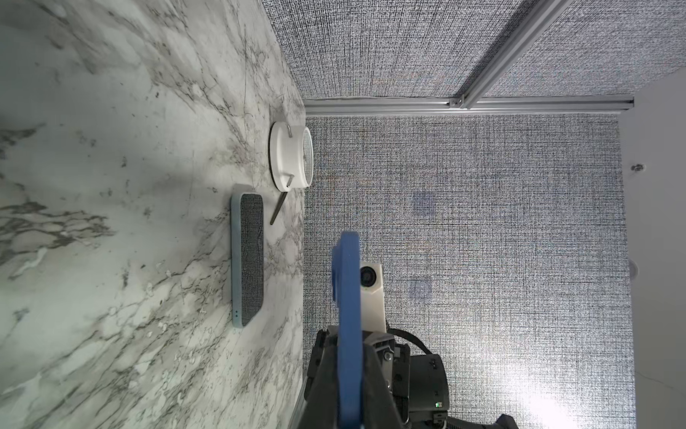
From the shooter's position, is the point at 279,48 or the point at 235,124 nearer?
the point at 235,124

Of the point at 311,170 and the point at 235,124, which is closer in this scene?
the point at 235,124

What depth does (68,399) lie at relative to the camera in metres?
0.125

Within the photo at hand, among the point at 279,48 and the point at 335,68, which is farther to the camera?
the point at 335,68

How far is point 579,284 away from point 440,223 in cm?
42.6

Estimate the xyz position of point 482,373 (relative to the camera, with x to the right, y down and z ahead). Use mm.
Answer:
(399, 425, 728)

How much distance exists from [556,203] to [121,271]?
3.158ft

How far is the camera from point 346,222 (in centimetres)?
76.3

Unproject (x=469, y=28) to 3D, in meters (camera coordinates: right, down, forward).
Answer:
(0.247, -0.339, 0.499)

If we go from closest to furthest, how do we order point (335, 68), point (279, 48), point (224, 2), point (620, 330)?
point (224, 2)
point (279, 48)
point (335, 68)
point (620, 330)

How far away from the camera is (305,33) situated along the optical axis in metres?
0.512

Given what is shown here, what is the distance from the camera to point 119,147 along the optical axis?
152 mm

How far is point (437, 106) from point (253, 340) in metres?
0.724

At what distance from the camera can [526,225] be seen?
2.439 ft

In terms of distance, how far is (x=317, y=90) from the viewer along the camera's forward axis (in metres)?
0.713

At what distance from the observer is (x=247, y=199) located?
30.5 cm

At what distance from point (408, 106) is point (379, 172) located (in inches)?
7.75

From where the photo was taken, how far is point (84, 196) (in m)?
0.133

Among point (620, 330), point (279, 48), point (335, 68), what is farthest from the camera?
point (620, 330)

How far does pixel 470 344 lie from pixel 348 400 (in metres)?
0.815

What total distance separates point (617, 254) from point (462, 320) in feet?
1.587

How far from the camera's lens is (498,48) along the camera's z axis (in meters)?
0.549

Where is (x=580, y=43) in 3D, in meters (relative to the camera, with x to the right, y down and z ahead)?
(0.493, -0.333, 0.530)
